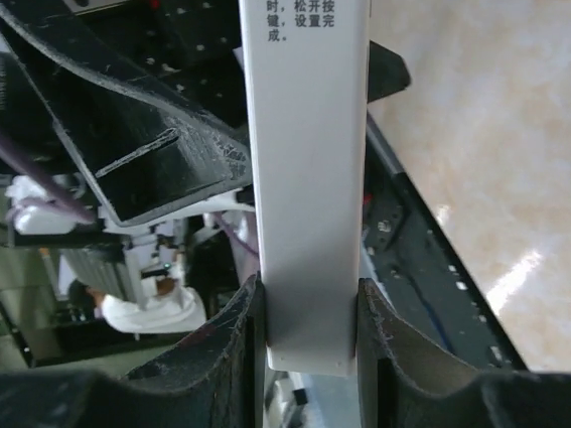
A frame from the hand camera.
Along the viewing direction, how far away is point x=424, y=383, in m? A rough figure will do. Close to 0.06 meters.
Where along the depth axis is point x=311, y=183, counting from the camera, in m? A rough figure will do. 0.11 meters from the camera.
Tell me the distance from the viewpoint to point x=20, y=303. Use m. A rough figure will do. Looks like 4.80 meters.
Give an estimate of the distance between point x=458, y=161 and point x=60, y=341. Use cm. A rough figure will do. approx 564 centimeters
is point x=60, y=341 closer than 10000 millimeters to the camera Yes.
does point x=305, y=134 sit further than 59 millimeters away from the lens Yes.
